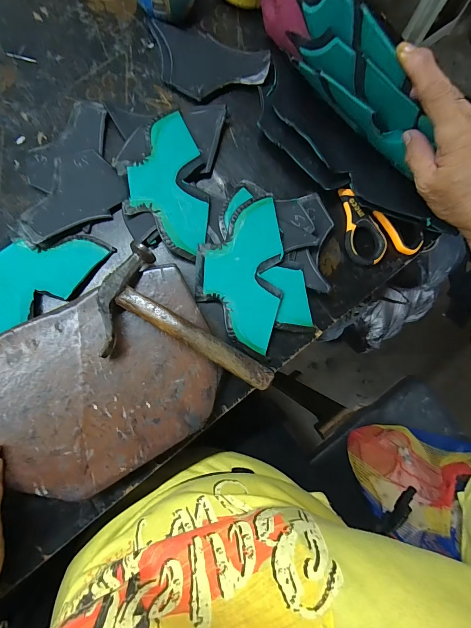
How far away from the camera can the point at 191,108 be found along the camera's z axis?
0.367m

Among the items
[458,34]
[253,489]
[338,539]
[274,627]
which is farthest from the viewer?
[458,34]

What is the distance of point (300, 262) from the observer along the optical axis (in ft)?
1.129

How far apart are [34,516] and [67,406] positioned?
0.112 meters

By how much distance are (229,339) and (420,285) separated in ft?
2.461

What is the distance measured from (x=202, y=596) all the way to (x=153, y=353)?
0.193m

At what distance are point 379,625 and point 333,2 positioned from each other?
44.3 centimetres

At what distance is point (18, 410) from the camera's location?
11.85 inches

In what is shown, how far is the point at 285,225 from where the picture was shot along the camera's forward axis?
347 mm

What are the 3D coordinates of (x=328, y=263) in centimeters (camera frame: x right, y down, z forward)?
(10.7, -5.8, 36.4)

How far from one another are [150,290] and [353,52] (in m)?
0.289

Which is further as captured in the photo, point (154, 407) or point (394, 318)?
point (394, 318)

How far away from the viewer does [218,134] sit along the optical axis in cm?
35.9

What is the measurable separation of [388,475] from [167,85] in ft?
2.076

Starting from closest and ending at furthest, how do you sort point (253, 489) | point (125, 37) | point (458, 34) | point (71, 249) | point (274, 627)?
1. point (274, 627)
2. point (253, 489)
3. point (71, 249)
4. point (125, 37)
5. point (458, 34)

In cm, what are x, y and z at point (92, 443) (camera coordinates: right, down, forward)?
(-13.7, 12.4, 30.3)

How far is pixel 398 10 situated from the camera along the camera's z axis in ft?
4.346

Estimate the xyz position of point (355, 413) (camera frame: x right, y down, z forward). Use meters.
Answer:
(0.225, 0.188, 0.597)

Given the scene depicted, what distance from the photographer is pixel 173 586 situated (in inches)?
8.49

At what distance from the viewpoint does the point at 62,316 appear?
0.316 meters

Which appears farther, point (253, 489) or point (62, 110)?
point (62, 110)

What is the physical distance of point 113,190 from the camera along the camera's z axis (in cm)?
34.9

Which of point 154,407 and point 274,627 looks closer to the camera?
point 274,627
